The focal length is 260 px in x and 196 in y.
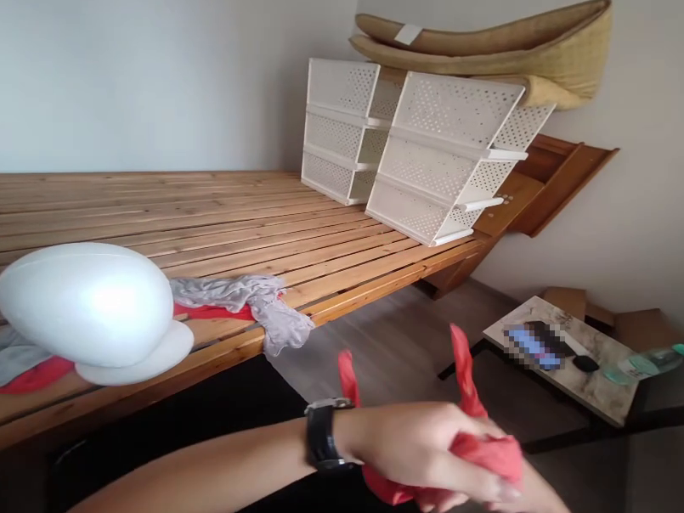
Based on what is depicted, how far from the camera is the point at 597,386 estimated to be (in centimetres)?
61.9

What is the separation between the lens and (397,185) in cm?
106.7

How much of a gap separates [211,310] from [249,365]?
0.193m

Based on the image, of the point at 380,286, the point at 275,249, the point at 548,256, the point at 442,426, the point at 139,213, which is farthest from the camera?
the point at 548,256

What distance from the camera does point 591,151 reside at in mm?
925

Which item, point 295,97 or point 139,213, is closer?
point 139,213

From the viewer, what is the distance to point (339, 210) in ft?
4.032

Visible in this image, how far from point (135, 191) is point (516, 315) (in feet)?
5.117

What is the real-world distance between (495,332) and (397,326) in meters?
0.565

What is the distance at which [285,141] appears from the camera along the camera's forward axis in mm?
1626

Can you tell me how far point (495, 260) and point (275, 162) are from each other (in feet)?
4.983

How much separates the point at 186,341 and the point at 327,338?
2.159ft

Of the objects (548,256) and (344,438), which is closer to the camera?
(344,438)

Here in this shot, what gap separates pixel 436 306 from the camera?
54.98 inches

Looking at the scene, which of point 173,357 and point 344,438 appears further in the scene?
point 173,357

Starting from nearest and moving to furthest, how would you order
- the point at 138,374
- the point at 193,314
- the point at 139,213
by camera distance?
the point at 138,374
the point at 193,314
the point at 139,213

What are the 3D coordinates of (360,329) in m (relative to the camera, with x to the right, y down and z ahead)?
(0.095, 0.455, 1.211)

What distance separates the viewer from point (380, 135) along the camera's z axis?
52.87 inches

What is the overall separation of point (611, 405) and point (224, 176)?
1848mm

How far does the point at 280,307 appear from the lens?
622 mm

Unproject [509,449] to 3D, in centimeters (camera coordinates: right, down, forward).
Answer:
(13.4, 20.6, 18.7)

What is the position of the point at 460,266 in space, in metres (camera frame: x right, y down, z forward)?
(0.574, 0.065, 1.207)

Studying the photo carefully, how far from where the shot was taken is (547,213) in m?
1.080
